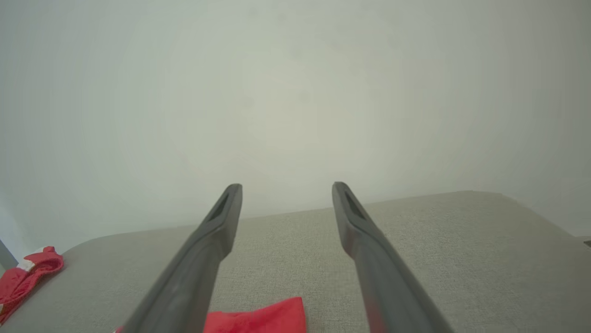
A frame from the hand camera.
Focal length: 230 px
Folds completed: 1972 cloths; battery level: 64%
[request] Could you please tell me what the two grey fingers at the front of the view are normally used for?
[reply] Gripping and holding objects
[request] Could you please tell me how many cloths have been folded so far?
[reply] So far, 1972 cloths have been folded.
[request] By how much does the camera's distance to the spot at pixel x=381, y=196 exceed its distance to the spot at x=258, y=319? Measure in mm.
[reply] The gap is 397 millimetres.
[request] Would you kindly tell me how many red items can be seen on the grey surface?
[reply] There are two red items in view.
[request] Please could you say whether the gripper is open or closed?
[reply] Open
